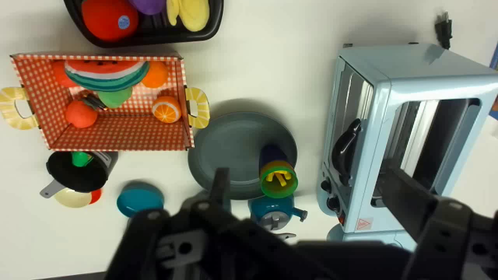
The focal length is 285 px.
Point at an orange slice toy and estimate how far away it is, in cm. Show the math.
Location: (166, 110)
Edges: (166, 96), (166, 122)
Size in the image = 122 - 96 = 26 px
Physical size ≈ 5.3 cm
Depth = focal length × physical size / size in the image = 285 × 5.3 / 26 = 58.1 cm
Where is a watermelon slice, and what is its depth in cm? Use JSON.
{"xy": [107, 76], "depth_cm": 46.8}
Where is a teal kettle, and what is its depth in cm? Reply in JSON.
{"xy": [272, 210], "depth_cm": 68.4}
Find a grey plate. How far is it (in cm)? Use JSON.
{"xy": [229, 147], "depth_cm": 66.3}
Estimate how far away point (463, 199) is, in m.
0.788
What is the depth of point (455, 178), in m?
0.490
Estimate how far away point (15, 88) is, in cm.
46.2
